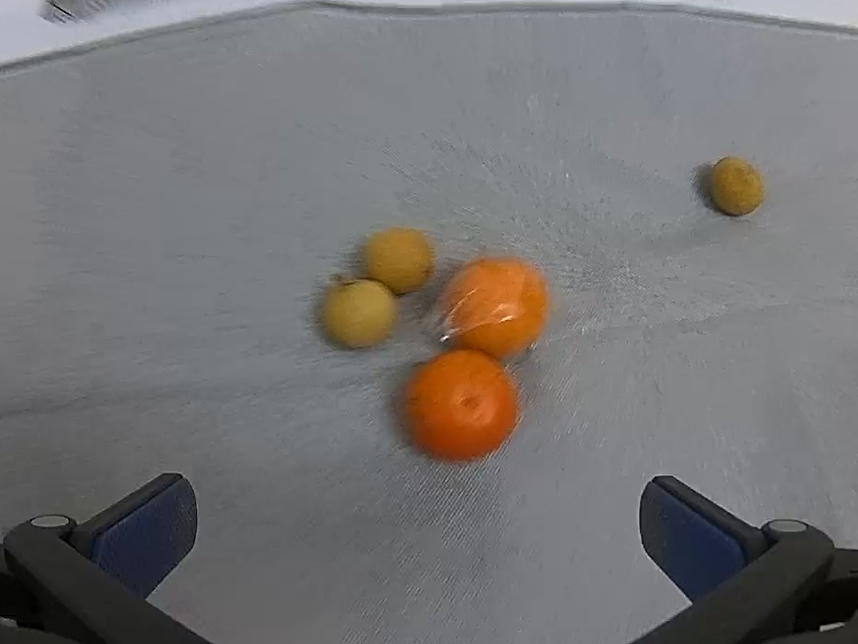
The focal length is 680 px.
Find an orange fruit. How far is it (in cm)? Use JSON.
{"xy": [459, 405], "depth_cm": 21.4}
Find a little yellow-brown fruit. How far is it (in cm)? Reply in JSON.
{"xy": [357, 314], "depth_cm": 23.5}
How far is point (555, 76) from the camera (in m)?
0.316
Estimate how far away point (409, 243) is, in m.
0.245
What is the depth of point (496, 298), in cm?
22.8
